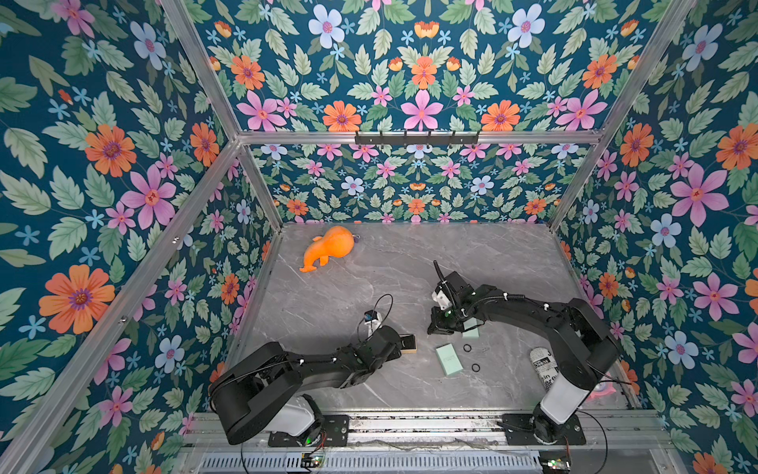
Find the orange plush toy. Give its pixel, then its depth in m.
(338, 241), 1.083 m
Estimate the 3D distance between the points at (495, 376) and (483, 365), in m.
0.043
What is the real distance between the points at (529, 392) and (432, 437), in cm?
30.2
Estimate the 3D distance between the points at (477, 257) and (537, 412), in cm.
57.6
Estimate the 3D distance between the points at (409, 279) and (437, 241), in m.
0.226
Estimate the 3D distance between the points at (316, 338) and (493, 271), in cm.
66.7
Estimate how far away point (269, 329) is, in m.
0.940
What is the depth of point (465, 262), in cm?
110.4
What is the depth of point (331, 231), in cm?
109.5
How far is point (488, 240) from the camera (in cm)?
117.6
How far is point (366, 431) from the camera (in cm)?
76.4
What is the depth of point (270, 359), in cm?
46.6
